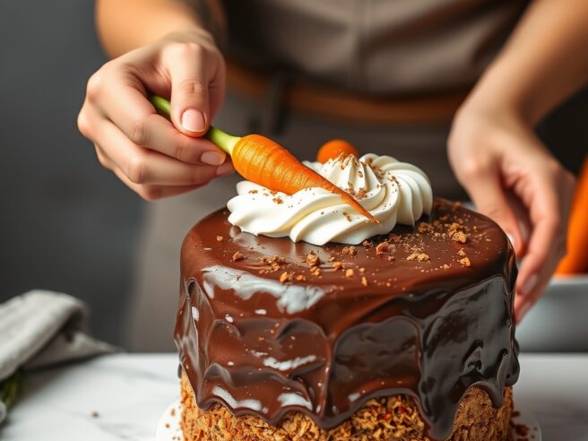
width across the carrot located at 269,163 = 24 millimeters
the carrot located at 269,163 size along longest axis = 144 millimeters
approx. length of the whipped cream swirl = 113 millimeters
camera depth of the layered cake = 733 millimeters
